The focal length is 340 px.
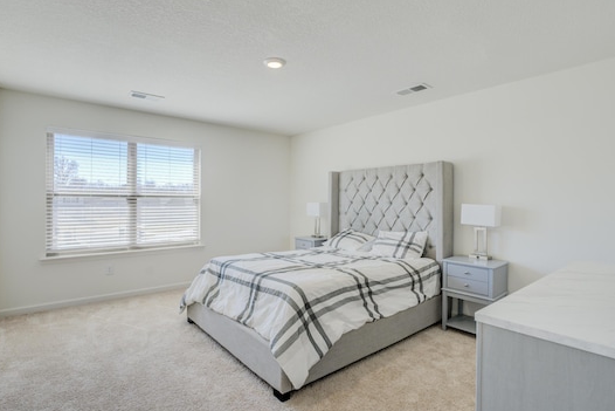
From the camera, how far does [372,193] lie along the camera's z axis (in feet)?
15.0

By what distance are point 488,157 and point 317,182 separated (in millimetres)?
2708

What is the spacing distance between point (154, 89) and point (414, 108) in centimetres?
309

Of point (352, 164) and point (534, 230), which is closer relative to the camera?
point (534, 230)

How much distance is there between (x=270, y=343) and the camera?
233cm

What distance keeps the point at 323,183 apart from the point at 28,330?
408 centimetres

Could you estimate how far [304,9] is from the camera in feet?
7.07

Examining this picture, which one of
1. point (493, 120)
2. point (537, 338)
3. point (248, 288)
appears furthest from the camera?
point (493, 120)

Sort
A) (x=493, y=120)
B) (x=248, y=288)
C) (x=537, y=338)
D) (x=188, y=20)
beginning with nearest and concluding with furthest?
(x=537, y=338)
(x=188, y=20)
(x=248, y=288)
(x=493, y=120)

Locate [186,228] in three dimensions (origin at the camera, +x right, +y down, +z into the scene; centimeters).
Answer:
(-183, 35, 511)

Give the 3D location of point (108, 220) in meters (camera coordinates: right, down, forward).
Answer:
(-2.61, 0.19, 4.42)

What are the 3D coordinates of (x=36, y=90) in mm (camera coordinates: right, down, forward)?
(-3034, -1289, 3753)

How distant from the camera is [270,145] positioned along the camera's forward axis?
5.98m

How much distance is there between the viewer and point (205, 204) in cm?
525

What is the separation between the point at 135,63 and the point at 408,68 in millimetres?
2466

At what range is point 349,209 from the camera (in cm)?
490

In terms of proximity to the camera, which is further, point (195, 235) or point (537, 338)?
point (195, 235)

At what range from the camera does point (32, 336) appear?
3228 millimetres

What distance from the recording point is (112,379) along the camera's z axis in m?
2.49

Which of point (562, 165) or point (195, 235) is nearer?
point (562, 165)

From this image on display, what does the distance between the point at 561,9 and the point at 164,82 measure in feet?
11.0

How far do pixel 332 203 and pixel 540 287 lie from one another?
3.48 m

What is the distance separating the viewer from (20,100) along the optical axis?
380 centimetres
